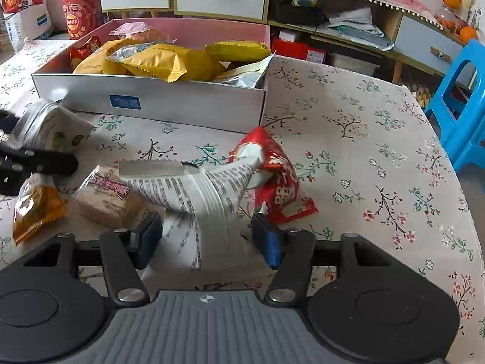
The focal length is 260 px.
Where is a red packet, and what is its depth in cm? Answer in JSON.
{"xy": [275, 184], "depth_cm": 15.7}
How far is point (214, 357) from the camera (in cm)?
3.7
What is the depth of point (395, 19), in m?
0.708
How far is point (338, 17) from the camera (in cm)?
81.8
